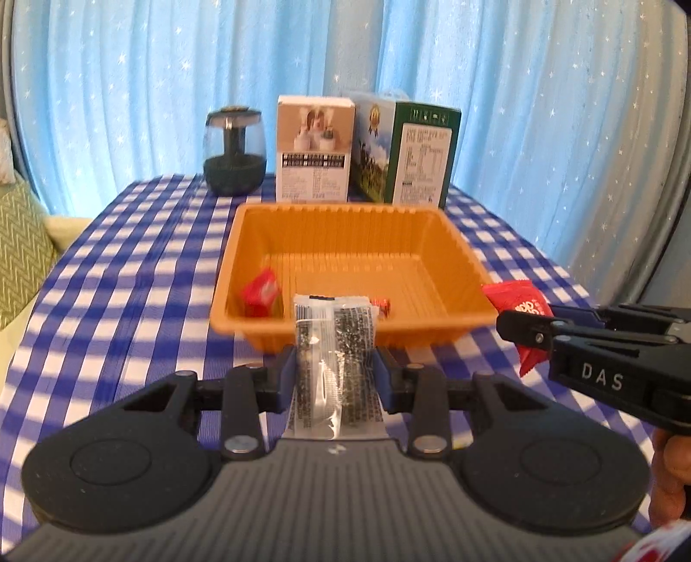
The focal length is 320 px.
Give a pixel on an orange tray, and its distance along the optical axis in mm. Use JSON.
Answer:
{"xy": [346, 225], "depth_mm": 417}

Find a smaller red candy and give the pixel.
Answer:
(382,305)

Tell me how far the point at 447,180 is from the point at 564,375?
1.605ft

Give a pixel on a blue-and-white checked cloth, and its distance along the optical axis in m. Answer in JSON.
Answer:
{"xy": [130, 268], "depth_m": 0.373}

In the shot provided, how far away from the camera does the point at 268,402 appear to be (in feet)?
0.303

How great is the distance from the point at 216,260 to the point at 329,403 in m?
0.326

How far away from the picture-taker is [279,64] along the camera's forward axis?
0.720 meters

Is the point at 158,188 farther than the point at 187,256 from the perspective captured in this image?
Yes

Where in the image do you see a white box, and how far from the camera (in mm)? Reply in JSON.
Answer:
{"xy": [313, 149], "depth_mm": 537}

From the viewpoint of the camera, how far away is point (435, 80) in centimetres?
67.2

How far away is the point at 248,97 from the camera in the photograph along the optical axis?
2.428 ft

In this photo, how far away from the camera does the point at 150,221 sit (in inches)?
19.05

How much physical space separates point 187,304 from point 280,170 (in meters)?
0.315

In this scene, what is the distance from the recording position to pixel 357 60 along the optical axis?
0.621 m

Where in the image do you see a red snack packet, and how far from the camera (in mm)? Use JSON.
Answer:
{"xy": [259, 294], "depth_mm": 281}

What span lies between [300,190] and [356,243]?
20.8cm

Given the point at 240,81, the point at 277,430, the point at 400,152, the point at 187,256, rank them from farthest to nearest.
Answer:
the point at 240,81, the point at 400,152, the point at 187,256, the point at 277,430

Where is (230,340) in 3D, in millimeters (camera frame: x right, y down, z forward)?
(-105, 66, 305)

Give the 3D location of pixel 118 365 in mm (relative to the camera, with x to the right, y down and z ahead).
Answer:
(-213, 90, 254)

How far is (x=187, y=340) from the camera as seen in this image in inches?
11.65

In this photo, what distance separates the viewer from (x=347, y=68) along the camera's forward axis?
2.069 ft

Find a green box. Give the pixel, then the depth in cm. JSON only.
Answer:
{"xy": [415, 156], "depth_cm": 49.3}

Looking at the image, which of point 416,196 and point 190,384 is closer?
point 190,384
